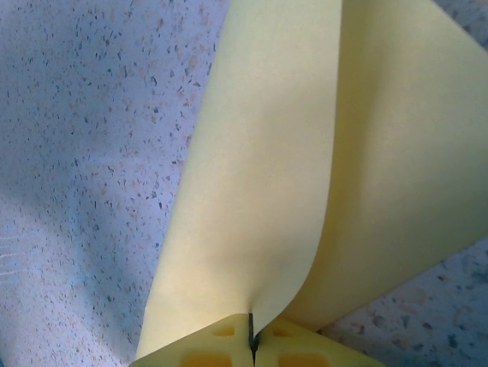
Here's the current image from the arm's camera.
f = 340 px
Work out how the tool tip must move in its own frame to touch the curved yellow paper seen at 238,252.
0.005 m to the left, 0.020 m up and 0.010 m forward to get there.
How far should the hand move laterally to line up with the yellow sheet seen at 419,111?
0.030 m to the right, roughly.
